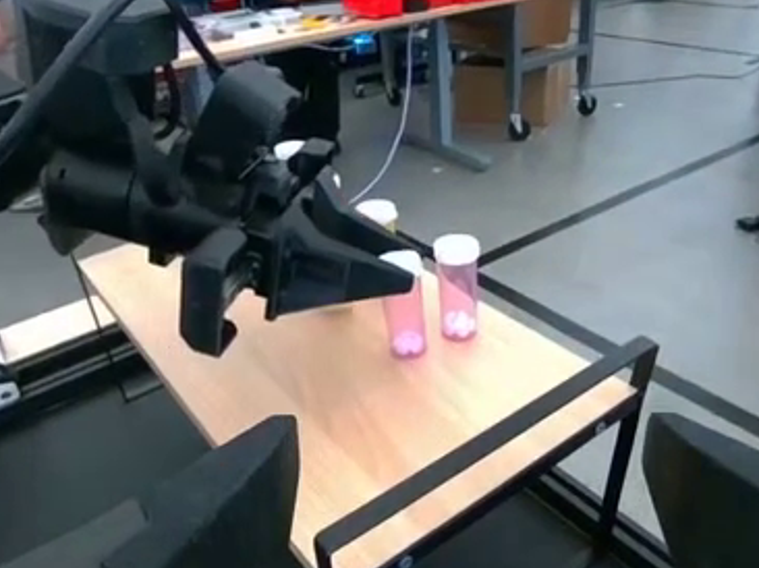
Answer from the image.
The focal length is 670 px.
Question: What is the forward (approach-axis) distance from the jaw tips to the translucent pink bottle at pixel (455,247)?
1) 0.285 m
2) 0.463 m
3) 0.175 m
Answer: 1) 0.285 m

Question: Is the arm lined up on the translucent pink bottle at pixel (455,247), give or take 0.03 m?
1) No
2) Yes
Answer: 1) No

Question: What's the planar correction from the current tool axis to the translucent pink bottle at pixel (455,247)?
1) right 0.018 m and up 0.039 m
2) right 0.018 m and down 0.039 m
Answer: 2) right 0.018 m and down 0.039 m

